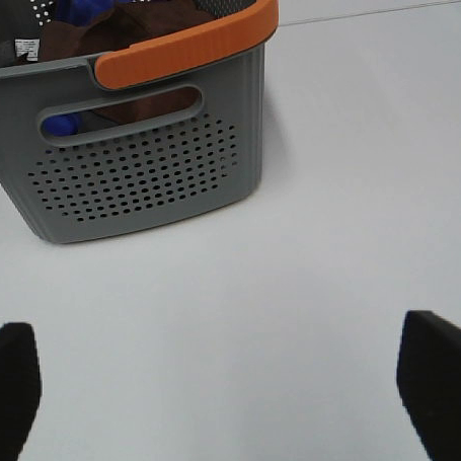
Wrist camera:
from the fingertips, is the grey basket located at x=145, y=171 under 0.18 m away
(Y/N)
N

